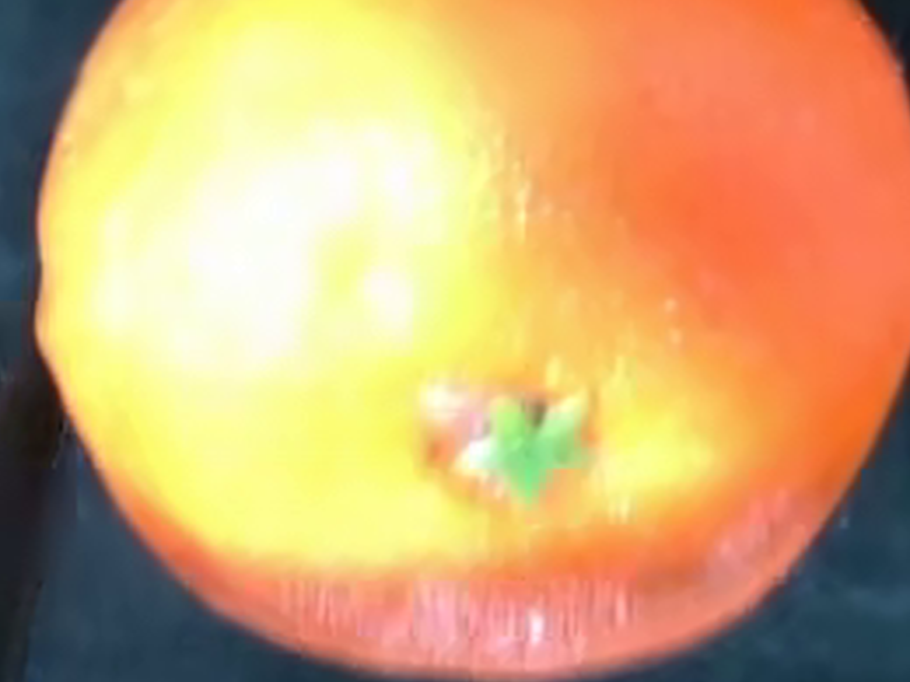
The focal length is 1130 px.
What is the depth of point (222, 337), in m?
0.075
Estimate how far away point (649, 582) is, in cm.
8.6
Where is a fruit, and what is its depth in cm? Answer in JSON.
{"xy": [488, 194], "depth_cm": 7.1}
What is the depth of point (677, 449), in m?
0.078
